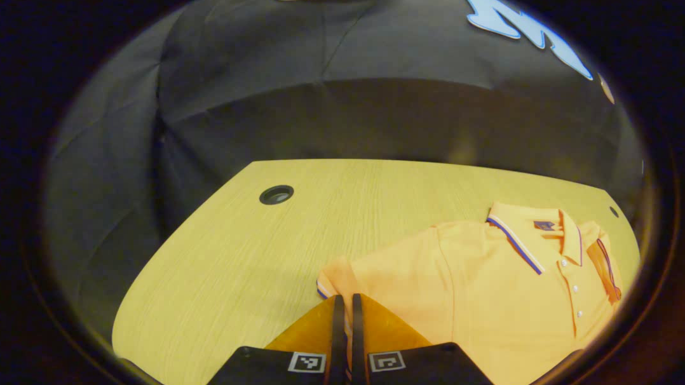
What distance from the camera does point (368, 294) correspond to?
0.483 feet

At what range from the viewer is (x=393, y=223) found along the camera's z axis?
22.9 centimetres

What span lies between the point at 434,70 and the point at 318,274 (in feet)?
1.318

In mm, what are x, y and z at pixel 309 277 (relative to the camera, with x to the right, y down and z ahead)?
(-31, 88, 171)

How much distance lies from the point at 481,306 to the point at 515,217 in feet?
0.510

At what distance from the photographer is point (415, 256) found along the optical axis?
0.177 metres

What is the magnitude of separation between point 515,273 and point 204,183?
0.797m

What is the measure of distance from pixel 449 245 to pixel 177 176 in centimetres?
84.4

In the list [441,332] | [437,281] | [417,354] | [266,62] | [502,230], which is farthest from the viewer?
[266,62]

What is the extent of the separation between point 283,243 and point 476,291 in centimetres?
20.4

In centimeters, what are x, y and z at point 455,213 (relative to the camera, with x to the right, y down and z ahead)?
(14.7, 2.9, 23.4)

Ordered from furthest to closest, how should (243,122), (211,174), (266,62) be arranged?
(211,174)
(243,122)
(266,62)

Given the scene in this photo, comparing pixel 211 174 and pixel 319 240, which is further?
pixel 211 174

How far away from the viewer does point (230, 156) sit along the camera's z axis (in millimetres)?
509

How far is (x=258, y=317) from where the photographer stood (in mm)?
131

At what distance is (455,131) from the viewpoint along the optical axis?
1.089 feet

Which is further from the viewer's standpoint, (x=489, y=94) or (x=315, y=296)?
(x=489, y=94)

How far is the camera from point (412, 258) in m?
0.176

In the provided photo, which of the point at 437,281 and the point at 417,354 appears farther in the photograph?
the point at 437,281

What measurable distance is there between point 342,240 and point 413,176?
186 mm

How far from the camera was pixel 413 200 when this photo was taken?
26.7 cm

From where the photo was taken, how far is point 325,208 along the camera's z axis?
267 millimetres

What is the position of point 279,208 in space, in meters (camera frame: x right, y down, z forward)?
(-0.088, 0.025, 0.275)
